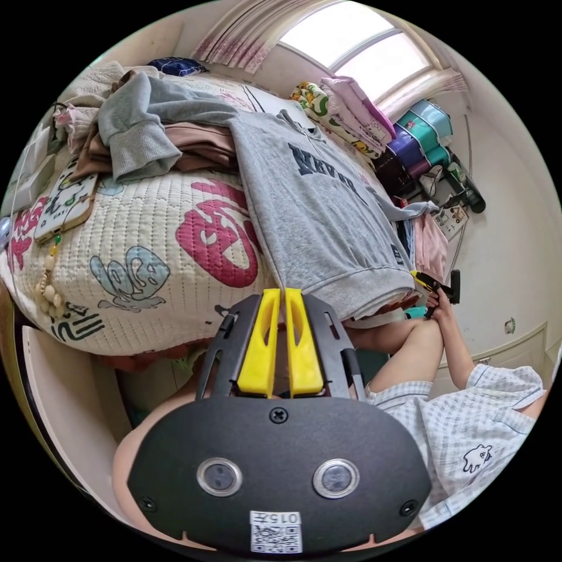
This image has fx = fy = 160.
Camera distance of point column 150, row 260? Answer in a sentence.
The estimated depth of point column 150, row 260 from the camera is 0.150m.
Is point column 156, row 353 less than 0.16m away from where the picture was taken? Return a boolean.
false
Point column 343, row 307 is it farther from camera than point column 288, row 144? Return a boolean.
false
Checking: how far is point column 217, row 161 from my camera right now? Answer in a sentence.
From the lens, point column 217, row 161 is about 0.249m away.
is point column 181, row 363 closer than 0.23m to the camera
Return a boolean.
false
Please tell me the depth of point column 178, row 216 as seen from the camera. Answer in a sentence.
Point column 178, row 216 has a depth from the camera of 0.178m.
